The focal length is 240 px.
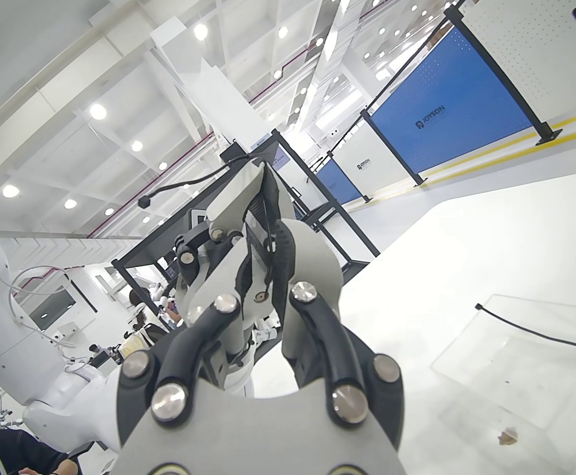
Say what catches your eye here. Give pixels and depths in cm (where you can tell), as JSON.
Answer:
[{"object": "small brown scrap", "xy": [507, 434], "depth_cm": 17.3}, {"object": "spare black zip tie", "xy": [532, 332]}, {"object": "clear tray", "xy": [536, 379]}]

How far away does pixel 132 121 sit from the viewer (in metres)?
3.126

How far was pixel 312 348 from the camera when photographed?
75 mm

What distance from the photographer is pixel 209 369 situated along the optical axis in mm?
73

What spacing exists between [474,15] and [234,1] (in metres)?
2.667

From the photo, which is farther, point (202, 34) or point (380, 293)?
point (202, 34)

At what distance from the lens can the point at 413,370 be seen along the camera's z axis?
274 mm

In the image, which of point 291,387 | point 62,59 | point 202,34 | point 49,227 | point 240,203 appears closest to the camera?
point 240,203

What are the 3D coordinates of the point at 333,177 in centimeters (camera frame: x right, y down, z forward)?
(78.3, -101.9, 433.3)

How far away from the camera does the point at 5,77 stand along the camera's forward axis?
1.740 m

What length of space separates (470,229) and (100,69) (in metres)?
3.007

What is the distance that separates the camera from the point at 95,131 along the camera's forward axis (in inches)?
108.89

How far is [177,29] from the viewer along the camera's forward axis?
201.8 centimetres

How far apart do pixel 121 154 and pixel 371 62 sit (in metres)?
5.096

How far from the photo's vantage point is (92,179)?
3.362 meters

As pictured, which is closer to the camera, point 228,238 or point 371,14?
point 228,238

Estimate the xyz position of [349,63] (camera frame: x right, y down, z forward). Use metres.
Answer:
(1.190, -3.367, 4.548)

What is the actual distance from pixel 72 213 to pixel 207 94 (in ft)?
9.884
